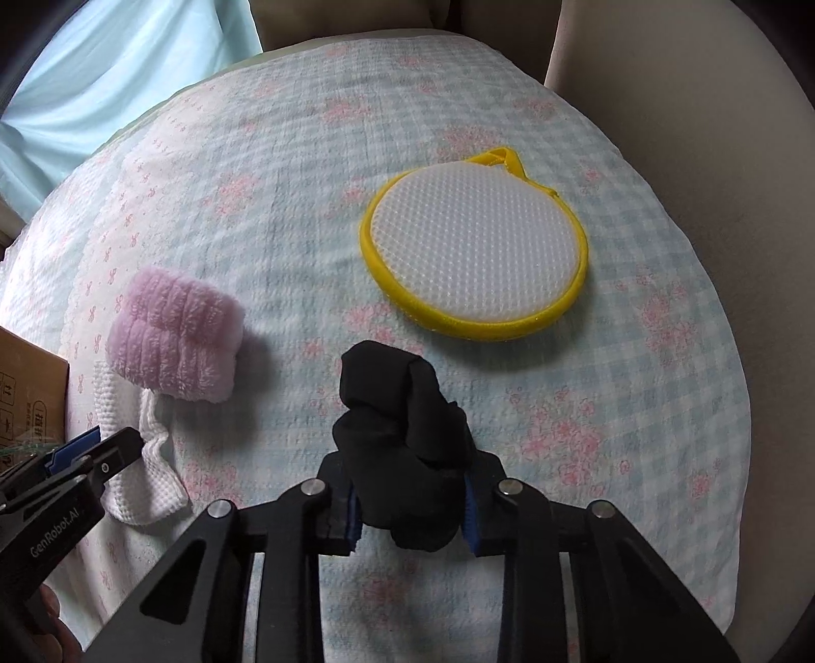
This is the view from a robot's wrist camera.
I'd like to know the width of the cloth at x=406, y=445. roughly 4.3 centimetres
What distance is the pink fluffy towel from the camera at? roughly 9.4 centimetres
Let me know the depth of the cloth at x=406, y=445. roughly 8.8 centimetres
